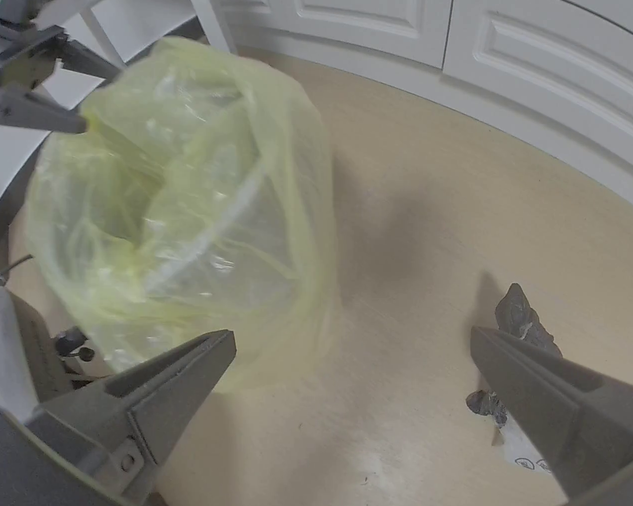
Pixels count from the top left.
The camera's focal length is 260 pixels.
Going by depth from the camera, is the surface at (457, 18) the nearer one relative to the surface at (415, 118)?
[a] No
[b] Yes

[b] Yes

Can you see whether the surface at (423, 29) or the surface at (521, 22) is farther from the camera?
[a] the surface at (521, 22)
[b] the surface at (423, 29)

[b] the surface at (423, 29)

The surface at (459, 318) — depth?
[a] 439 mm
[b] 295 mm

[b] 295 mm

Which one's further back, the surface at (474, 253) or the surface at (396, 179)?
[a] the surface at (474, 253)
[b] the surface at (396, 179)

[b] the surface at (396, 179)

